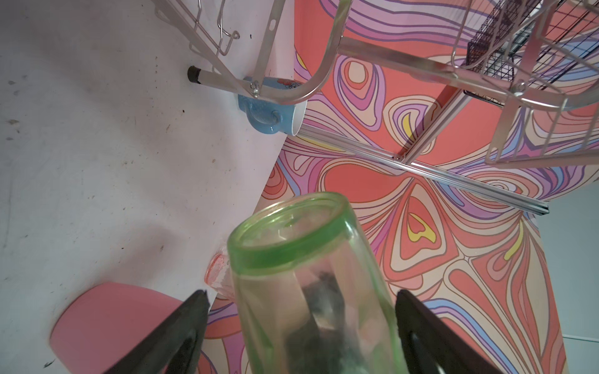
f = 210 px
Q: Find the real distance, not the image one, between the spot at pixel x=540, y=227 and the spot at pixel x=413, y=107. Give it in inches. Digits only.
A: 24.2
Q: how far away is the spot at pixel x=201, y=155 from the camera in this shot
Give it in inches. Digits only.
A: 11.9
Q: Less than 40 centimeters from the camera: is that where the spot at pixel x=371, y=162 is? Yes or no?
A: no
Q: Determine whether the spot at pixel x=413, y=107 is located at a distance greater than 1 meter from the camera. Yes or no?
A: no
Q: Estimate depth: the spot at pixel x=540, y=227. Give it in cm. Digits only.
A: 72.5
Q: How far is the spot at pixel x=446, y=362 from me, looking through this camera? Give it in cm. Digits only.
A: 6.3
